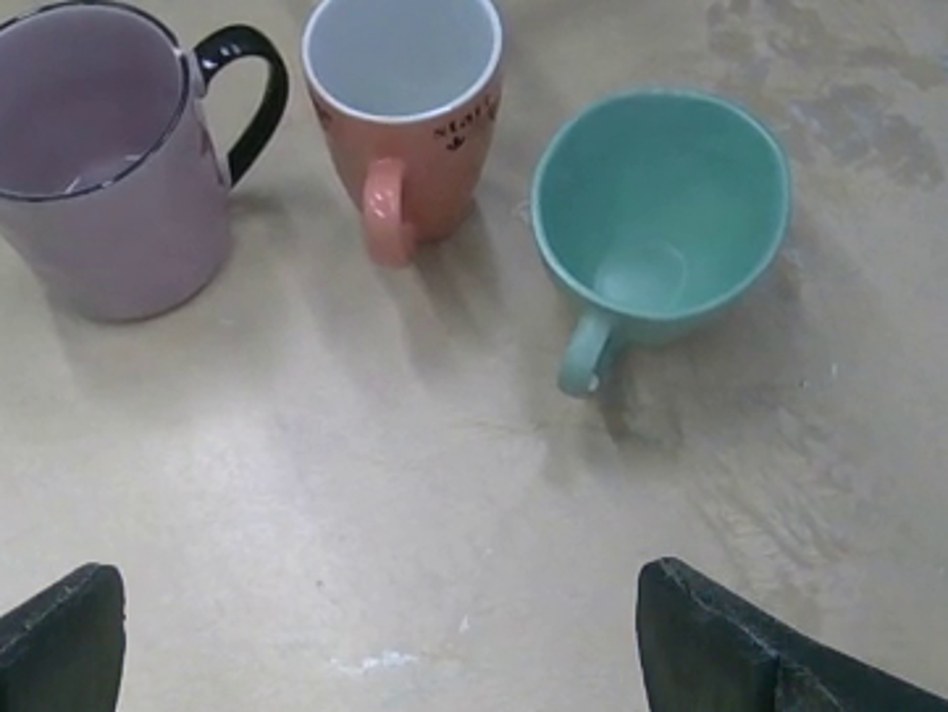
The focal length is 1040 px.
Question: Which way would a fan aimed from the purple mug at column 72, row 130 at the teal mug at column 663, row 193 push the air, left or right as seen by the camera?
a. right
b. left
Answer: a. right

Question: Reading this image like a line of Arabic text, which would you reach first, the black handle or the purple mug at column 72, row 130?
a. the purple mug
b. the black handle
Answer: b. the black handle

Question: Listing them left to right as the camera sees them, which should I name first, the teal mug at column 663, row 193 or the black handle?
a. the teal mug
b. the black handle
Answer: b. the black handle

